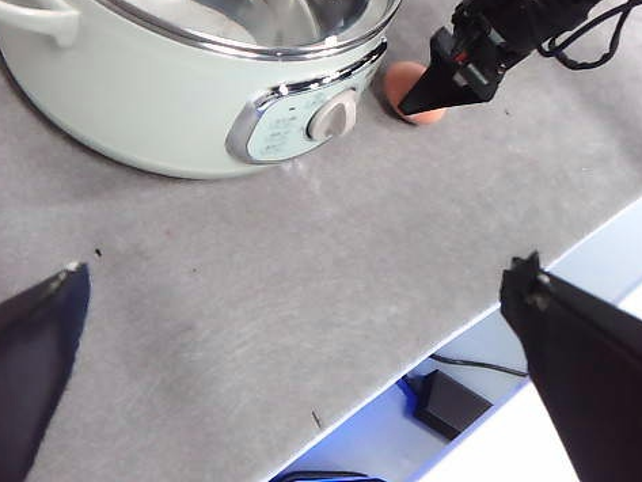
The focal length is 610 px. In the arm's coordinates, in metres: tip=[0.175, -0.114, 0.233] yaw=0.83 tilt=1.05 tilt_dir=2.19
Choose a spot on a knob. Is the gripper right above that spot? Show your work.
Knob: at (333, 121)
Where the gripper would land: (146, 479)
Error right in the image ≈ 0.070 m
Error up in the image ≈ 0.175 m
Image right, in the arm's axes = (cos(yaw), sin(yaw)) = (cos(0.83), sin(0.83)) = (0.675, 0.738)
Image up, in the arm's axes = (-sin(yaw), cos(yaw)) = (-0.738, 0.675)
Move = error right × image right + error up × image up = 0.070 × (0.675, 0.738) + 0.175 × (-0.738, 0.675) = (-0.082, 0.170) m
Target = tip + move = (0.175, -0.114) + (-0.082, 0.170) = (0.093, 0.056) m
Distance to move = √((-0.082)² + 0.170²) = 0.189 m
Lined up (within 0.02 m)? 0.189 ≥ 0.02, so no
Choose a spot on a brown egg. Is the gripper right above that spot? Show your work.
Brown egg: at (405, 73)
Where the gripper would land: (146, 479)
Error right in the image ≈ 0.164 m
Error up in the image ≈ 0.303 m
Image right, in the arm's axes = (cos(yaw), sin(yaw)) = (cos(0.83), sin(0.83)) = (0.675, 0.738)
Image up, in the arm's axes = (-sin(yaw), cos(yaw)) = (-0.738, 0.675)
Move = error right × image right + error up × image up = 0.164 × (0.675, 0.738) + 0.303 × (-0.738, 0.675) = (-0.113, 0.326) m
Target = tip + move = (0.175, -0.114) + (-0.113, 0.326) = (0.062, 0.212) m
Distance to move = √((-0.113)² + 0.326²) = 0.345 m
Lined up (within 0.02 m)? 0.345 ≥ 0.02, so no
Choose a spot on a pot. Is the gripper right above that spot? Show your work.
Pot: at (190, 3)
Where the gripper would land: (146, 479)
Error right in the image ≈ -0.016 m (measured in the arm's xy plane; from this camera angle, the point appears right of the landing spot)
Error up in the image ≈ 0.333 m
Image right, in the arm's axes = (cos(yaw), sin(yaw)) = (cos(0.83), sin(0.83)) = (0.675, 0.738)
Image up, in the arm's axes = (-sin(yaw), cos(yaw)) = (-0.738, 0.675)
Move = error right × image right + error up × image up = -0.016 × (0.675, 0.738) + 0.333 × (-0.738, 0.675) = (-0.257, 0.213) m
Target = tip + move = (0.175, -0.114) + (-0.257, 0.213) = (-0.082, 0.099) m
Distance to move = √((-0.257)² + 0.213²) = 0.334 m
Lined up (within 0.02 m)? 0.334 ≥ 0.02, so no
